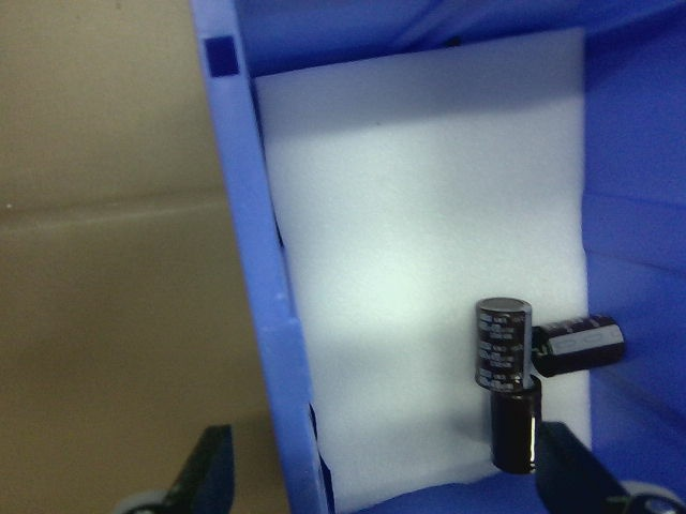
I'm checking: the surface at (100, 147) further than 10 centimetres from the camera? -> Yes
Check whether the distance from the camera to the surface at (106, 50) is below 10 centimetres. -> No
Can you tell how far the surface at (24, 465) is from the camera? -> The camera's distance to the surface at (24, 465) comes out to 28.6 centimetres.
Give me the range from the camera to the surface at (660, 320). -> From the viewpoint of this photo, the surface at (660, 320) is 24.9 centimetres away.
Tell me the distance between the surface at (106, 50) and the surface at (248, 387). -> The distance separating the surface at (106, 50) and the surface at (248, 387) is roughly 19.8 centimetres.
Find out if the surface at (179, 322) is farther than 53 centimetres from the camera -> No
